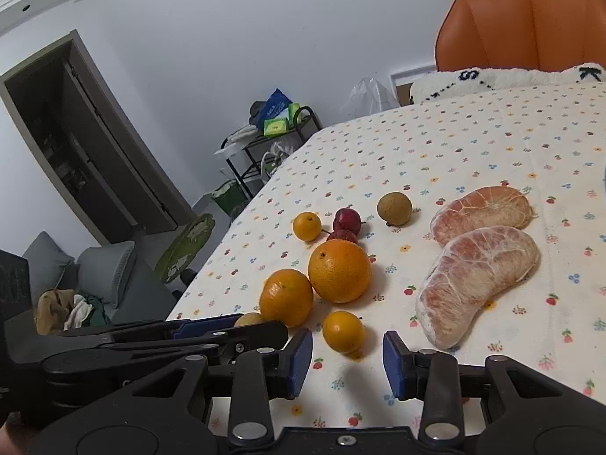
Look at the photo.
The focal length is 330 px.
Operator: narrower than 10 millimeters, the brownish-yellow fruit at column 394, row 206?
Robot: No.
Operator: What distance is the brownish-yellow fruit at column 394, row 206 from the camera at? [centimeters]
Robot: Roughly 24.5 centimeters.
